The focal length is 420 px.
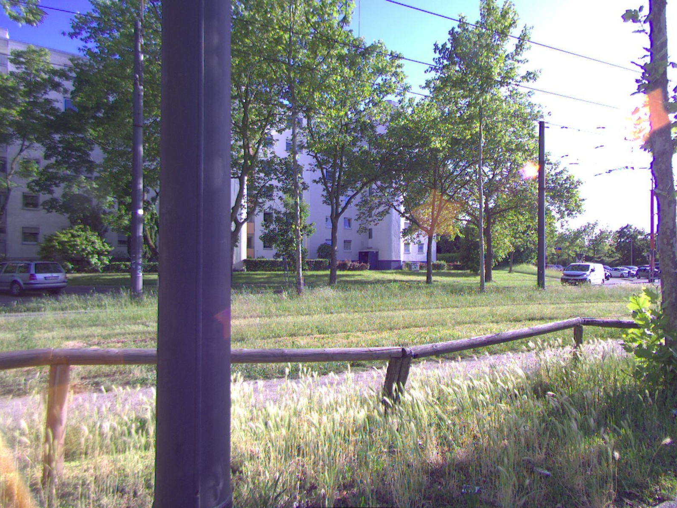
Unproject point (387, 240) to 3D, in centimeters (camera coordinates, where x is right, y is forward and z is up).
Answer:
(618, 5143, 159)

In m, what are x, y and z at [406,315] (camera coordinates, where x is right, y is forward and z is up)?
(1.62, 9.76, -1.40)

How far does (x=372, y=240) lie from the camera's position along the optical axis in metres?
53.3

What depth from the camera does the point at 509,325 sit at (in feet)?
28.5

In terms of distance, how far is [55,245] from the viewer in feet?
108

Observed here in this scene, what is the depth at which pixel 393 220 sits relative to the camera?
170 ft

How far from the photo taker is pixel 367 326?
8.59 metres

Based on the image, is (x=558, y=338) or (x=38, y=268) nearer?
(x=558, y=338)

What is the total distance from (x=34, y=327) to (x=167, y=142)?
8.38m

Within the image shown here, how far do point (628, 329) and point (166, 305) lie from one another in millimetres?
9885

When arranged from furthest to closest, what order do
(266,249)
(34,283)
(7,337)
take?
(266,249)
(34,283)
(7,337)

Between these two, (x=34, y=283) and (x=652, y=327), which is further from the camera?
(x=34, y=283)

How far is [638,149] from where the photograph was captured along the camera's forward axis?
4458mm

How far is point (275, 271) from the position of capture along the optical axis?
34724 mm

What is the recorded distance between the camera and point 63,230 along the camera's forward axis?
33921mm

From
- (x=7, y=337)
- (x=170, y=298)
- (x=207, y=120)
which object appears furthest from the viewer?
(x=170, y=298)

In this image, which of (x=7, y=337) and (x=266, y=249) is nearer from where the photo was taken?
(x=7, y=337)

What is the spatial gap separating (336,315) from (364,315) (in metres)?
1.43

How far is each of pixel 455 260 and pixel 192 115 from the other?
5682 centimetres

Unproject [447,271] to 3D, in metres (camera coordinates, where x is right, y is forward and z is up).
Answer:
(11.93, 44.84, -1.87)

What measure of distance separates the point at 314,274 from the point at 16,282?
20.0 metres

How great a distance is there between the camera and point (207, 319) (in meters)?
9.55

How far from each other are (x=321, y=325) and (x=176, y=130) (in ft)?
22.9
